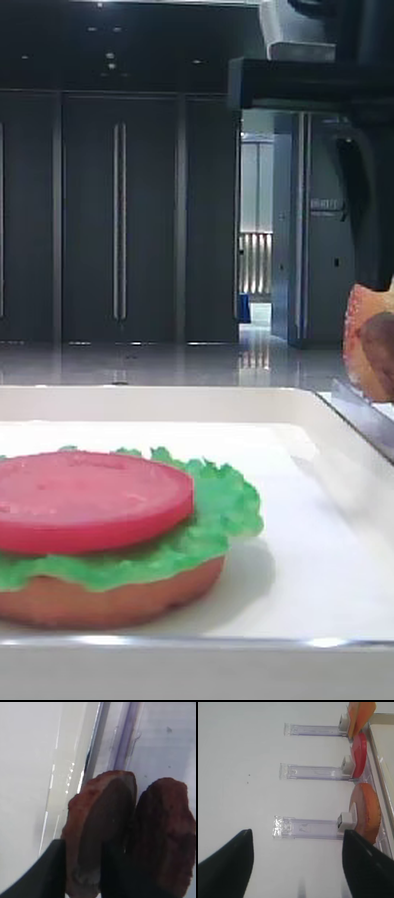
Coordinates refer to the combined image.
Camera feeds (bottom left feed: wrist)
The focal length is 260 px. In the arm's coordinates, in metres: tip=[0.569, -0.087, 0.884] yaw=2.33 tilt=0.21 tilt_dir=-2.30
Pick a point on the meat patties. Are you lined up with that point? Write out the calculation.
Meat patties: pixel (99, 833)
Going straight down, the gripper lands at: (83, 849)
Error right in the picture ≈ 0.008 m
Error up in the picture ≈ 0.004 m
Picture right, in the arm's axes = (cos(yaw), sin(yaw)) = (cos(2.33), sin(2.33)) = (-0.688, 0.725)
Picture up, in the arm's axes = (-sin(yaw), cos(yaw)) = (-0.725, -0.688)
Move = error right * picture right + error up * picture up = 0.008 * (-0.688, 0.725) + 0.004 * (-0.725, -0.688) = (-0.008, 0.003) m
New position = tip + move = (0.569, -0.087) + (-0.008, 0.003) = (0.561, -0.084) m
Length of the move = sqrt((-0.008)^2 + 0.003^2) = 0.009 m
Lined up (within 0.02 m)? 0.009 < 0.02, so yes
